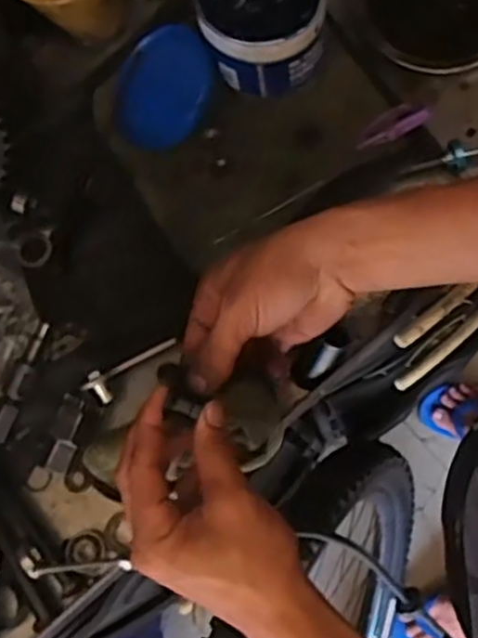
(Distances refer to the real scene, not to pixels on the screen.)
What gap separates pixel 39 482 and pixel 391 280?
0.317m

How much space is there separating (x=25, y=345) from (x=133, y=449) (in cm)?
19.8

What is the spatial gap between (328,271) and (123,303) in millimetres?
216

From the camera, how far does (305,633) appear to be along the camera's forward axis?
0.390 m

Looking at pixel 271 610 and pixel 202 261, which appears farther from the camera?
pixel 202 261

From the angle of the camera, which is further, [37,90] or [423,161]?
[37,90]

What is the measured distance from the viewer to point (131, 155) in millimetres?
631

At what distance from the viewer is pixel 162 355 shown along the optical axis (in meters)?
0.580

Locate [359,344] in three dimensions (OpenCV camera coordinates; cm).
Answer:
(9.3, 1.9, 56.1)

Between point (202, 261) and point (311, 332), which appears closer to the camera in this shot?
point (311, 332)

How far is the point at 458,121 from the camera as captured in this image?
0.614 meters

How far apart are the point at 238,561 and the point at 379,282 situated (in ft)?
0.594

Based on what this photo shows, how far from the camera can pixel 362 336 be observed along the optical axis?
1.854ft

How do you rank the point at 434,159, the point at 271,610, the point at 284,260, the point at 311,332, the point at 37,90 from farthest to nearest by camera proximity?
the point at 37,90
the point at 434,159
the point at 311,332
the point at 284,260
the point at 271,610

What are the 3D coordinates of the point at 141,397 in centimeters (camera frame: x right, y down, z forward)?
(-7.5, 6.1, 60.2)

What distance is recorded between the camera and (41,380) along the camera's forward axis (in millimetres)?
597

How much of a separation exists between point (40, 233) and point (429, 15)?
377 millimetres

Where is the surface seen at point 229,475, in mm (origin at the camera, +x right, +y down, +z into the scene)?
(-4, 87, 419)

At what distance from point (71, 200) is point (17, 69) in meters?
0.123

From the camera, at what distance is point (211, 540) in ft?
1.323

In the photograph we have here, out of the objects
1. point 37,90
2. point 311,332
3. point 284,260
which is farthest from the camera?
point 37,90

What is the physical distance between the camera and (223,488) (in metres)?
0.413

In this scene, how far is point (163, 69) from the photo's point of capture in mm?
625
